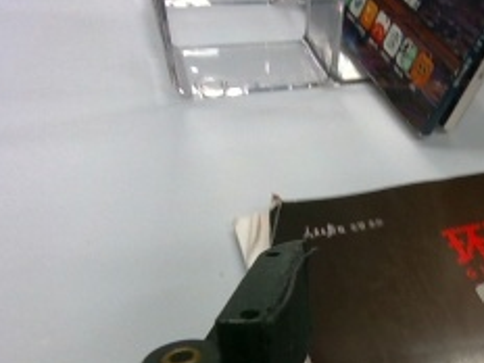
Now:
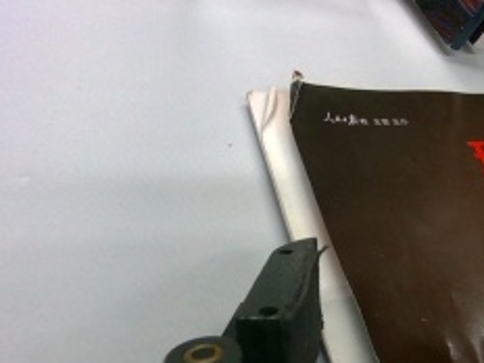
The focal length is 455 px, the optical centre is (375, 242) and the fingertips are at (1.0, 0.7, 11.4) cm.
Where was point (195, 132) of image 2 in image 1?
[188, 267]
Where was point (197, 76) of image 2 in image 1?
[188, 210]
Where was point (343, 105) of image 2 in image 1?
[320, 216]
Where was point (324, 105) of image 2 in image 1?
[303, 220]
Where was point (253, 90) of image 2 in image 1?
[238, 217]
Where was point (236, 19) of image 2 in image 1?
[221, 147]
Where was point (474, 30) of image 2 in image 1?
[443, 112]
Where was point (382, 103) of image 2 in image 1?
[358, 206]
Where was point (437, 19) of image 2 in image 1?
[406, 109]
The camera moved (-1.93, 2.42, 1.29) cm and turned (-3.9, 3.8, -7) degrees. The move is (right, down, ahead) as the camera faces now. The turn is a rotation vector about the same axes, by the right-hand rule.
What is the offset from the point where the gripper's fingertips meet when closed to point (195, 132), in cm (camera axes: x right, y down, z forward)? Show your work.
Same point in image 1: (188, 267)
Lens distortion: small
Without the rotation = (188, 267) rotated by (3.9, -3.8, 7) degrees = (152, 211)
Disparity in y = 211 − 132 = 79 px
Pixels from centre = 211 − 242 = -31 px
Depth = (focal length × move down − pixels from centre × move ahead) ÷ disparity = (455 × 2.42 − (-31) × 1.29) ÷ 79 = (1101.1 − (-39.99)) ÷ 79 = 1141.09 ÷ 79 = 14.4 cm
Right of the camera = (x − centre x) × depth ÷ focal length = (195 − 375) × 14.4 ÷ 455 = -5.7 cm
Down from the camera = (y − centre y) × depth ÷ focal length = (132 − 242) × 14.4 ÷ 455 = -3.5 cm
Offset = (right, down, depth) − fingertips = (-5.7, -3.5, 14.4) − (1.0, 0.7, 11.4) = (-6.7, -4.2, 3.0) cm
Between the fingers? no
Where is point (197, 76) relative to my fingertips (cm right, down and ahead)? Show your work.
Same point in image 1: (188, 210)
Lens distortion: small
Without the rotation = (188, 210) rotated by (3.9, -3.8, 7) degrees = (157, 152)
Disparity in y = 152 − 76 = 76 px
Pixels from centre = 152 − 242 = -90 px
Depth = (focal length × move down − pixels from centre × move ahead) ÷ disparity = (455 × 2.42 − (-90) × 1.29) ÷ 76 = (1101.1 − (-116.1)) ÷ 76 = 1217.2 ÷ 76 = 16.0 cm
Right of the camera = (x − centre x) × depth ÷ focal length = (197 − 375) × 16.0 ÷ 455 = -6.3 cm
Down from the camera = (y − centre y) × depth ÷ focal length = (76 − 242) × 16.0 ÷ 455 = -5.8 cm
Offset = (right, down, depth) − fingertips = (-6.3, -5.8, 16.0) − (1.0, 0.7, 11.4) = (-7.3, -6.5, 4.6) cm
Between the fingers? no
